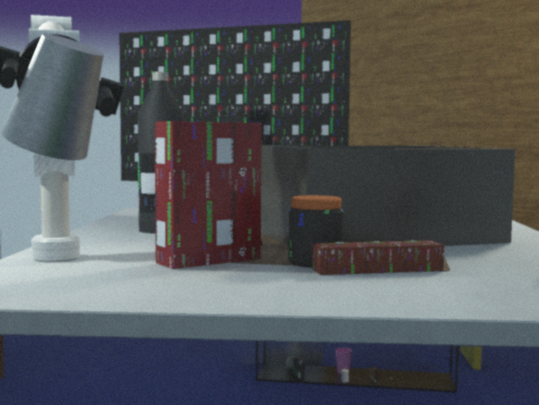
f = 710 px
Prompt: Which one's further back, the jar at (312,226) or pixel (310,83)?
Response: Pixel (310,83)

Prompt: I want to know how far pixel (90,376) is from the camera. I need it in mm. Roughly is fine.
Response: 3298mm

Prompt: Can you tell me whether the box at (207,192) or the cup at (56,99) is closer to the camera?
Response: The cup

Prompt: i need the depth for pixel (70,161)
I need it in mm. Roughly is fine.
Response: 1064mm

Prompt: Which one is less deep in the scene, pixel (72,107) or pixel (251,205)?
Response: Pixel (72,107)

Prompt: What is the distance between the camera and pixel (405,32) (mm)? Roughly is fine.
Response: 5884mm

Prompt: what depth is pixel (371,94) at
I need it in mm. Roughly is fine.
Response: 6233mm

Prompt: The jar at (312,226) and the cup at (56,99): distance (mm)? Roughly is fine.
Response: 483mm

